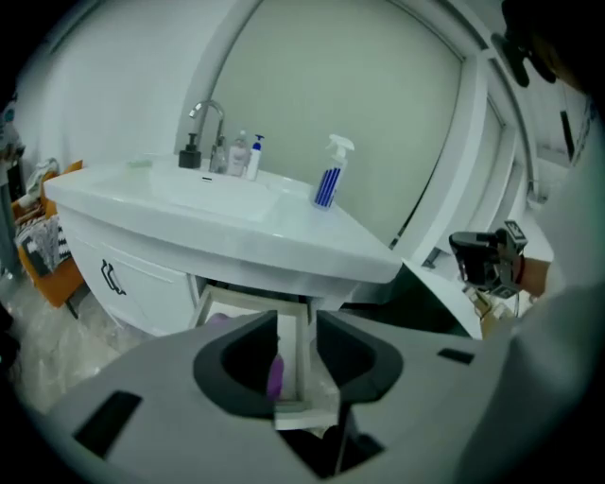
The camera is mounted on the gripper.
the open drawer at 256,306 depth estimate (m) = 0.341
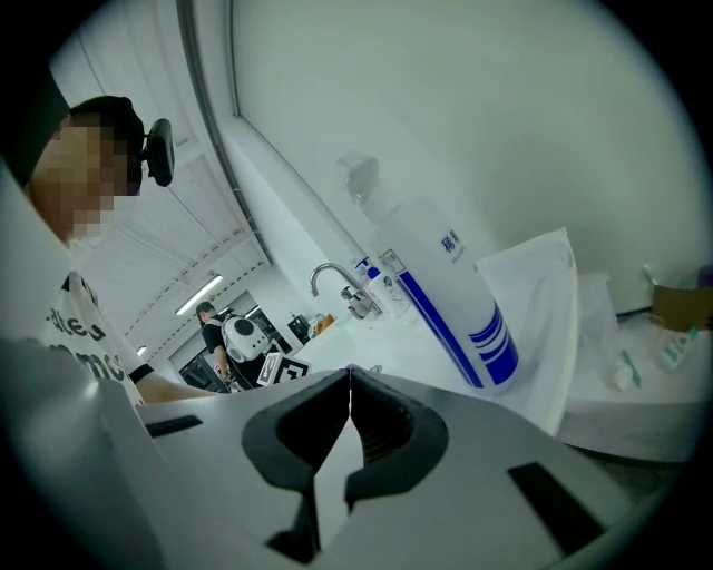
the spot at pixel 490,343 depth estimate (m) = 0.103
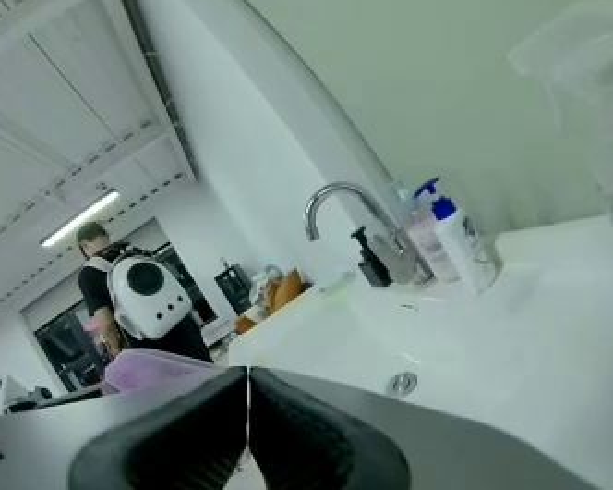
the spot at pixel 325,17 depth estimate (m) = 0.618
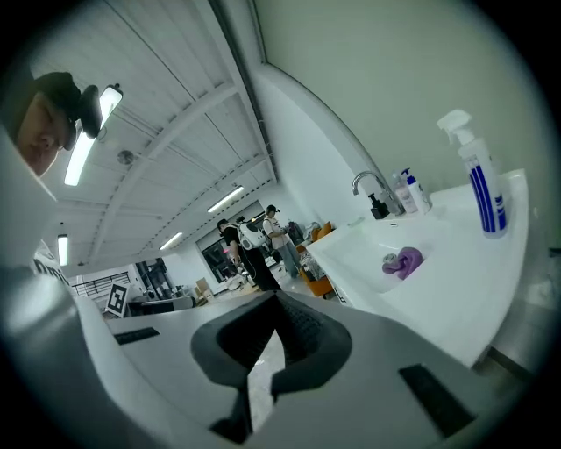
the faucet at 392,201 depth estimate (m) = 0.463
